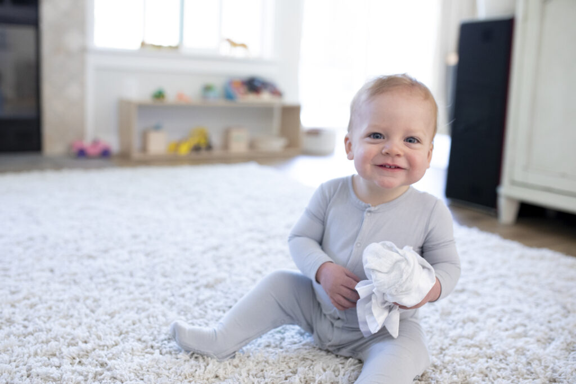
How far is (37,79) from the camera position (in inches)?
132

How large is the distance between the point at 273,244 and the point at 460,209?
3.42 ft

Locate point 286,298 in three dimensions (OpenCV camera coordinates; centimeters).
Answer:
(0, 20, 98)

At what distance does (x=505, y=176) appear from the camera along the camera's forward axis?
2064 millimetres

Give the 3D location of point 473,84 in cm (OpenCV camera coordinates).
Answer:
(79, -46, 226)

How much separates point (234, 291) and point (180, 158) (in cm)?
235

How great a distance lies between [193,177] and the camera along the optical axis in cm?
271

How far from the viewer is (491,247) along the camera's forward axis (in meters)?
1.71

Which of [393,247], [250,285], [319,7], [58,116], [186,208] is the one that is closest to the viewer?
[393,247]

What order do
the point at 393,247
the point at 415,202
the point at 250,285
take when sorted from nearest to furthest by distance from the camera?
the point at 393,247, the point at 415,202, the point at 250,285

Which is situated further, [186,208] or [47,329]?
[186,208]

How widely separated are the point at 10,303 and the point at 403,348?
824 millimetres

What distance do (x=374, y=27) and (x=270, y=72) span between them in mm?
1316

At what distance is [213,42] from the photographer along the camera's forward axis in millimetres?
3924

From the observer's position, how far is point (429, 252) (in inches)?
35.7

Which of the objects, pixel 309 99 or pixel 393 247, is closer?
pixel 393 247

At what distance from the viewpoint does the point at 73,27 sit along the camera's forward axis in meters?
3.39

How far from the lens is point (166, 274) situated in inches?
53.1

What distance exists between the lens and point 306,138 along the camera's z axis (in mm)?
4141

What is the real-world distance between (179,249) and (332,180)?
71cm

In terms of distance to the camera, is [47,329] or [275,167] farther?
[275,167]

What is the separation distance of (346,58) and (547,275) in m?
3.61

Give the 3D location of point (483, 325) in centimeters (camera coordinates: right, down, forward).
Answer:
(42, 29, 114)
